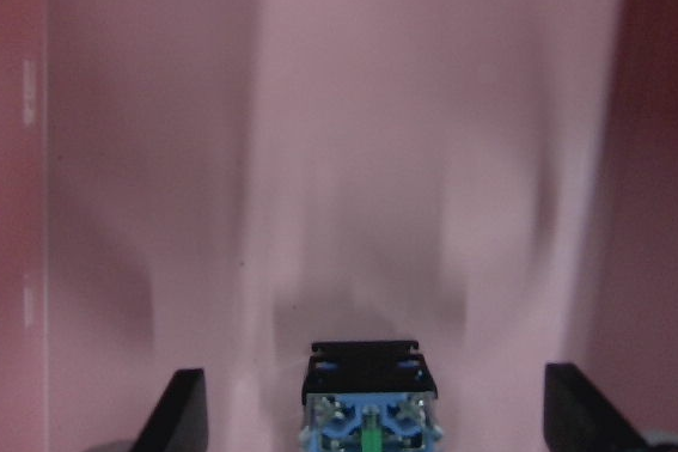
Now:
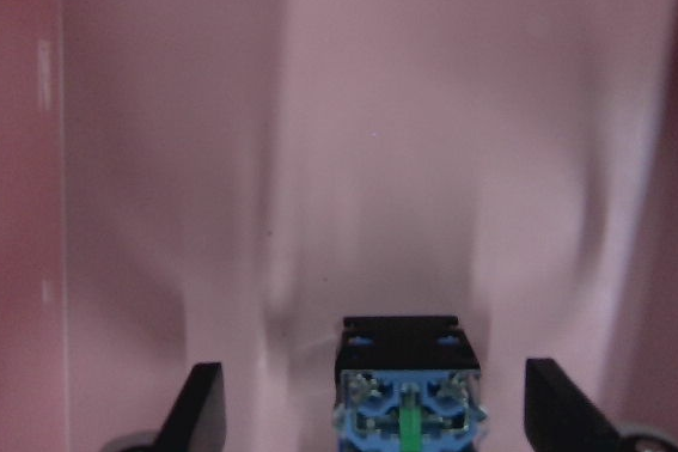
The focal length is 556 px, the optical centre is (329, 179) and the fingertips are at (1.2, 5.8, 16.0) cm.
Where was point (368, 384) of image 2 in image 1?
[332, 407]
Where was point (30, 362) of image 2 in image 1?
[10, 365]
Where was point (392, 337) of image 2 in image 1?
[356, 362]
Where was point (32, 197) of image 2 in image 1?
[15, 208]
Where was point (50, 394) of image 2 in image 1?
[29, 396]
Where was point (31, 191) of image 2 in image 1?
[14, 202]
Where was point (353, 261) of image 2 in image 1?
[320, 288]
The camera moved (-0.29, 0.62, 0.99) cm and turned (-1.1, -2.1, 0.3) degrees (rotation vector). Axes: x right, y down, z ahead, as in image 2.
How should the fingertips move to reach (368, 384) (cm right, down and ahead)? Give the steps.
Same point in image 1: (332, 407)
Lens distortion: small
Without the rotation = (332, 407) rotated by (1.1, 2.1, -0.3) degrees = (353, 395)
Shift in x = 353 − 368 = -15 px
Pixels from centre = 353 − 329 = 24 px
Depth = (focal length × move right − pixels from centre × move ahead) / shift = (556 × (-0.29) − 24 × 0.99) / (-15) = (-161.24 − 23.76) / (-15) = -185 / (-15) = 12.3 cm
Right of the camera = (x − centre x) × depth / focal length = (368 − 329) × 12.3 / 556 = 0.9 cm
Down from the camera = (y − centre y) × depth / focal length = (384 − 179) × 12.3 / 556 = 4.5 cm
Offset = (right, down, depth) − fingertips = (0.9, 4.5, 12.3) − (1.2, 5.8, 16.0) = (-0.3, -1.3, -3.7) cm
Between the fingers? maybe
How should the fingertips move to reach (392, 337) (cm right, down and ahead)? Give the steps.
Same point in image 1: (356, 362)
Lens distortion: small
Without the rotation = (356, 362) rotated by (1.1, 2.1, -0.3) degrees = (377, 350)
Shift in x = 377 − 392 = -15 px
Pixels from centre = 377 − 329 = 48 px
Depth = (focal length × move right − pixels from centre × move ahead) / shift = (556 × (-0.29) − 48 × 0.99) / (-15) = (-161.24 − 47.52) / (-15) = -208.76 / (-15) = 13.9 cm
Right of the camera = (x − centre x) × depth / focal length = (392 − 329) × 13.9 / 556 = 1.6 cm
Down from the camera = (y − centre y) × depth / focal length = (337 − 179) × 13.9 / 556 = 4.0 cm
Offset = (right, down, depth) − fingertips = (1.6, 4.0, 13.9) − (1.2, 5.8, 16.0) = (0.4, -1.8, -2.1) cm
Between the fingers? no
